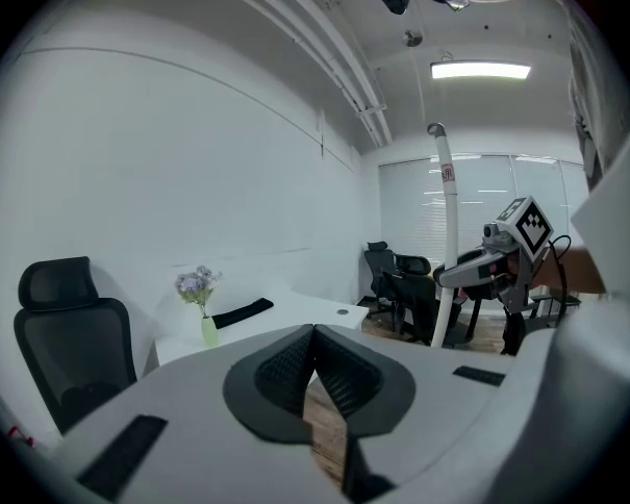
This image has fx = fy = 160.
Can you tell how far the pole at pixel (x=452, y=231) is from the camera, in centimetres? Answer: About 19.0 centimetres.
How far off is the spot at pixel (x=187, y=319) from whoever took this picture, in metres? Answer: It's roughly 0.572 metres from the lens.
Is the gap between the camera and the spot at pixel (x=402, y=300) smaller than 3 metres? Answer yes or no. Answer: Yes.
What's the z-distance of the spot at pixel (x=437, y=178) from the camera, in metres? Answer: 1.850 metres from the camera.
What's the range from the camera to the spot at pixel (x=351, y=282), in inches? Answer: 82.8 inches from the camera.
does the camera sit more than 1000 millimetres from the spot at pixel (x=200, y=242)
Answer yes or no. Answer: No.
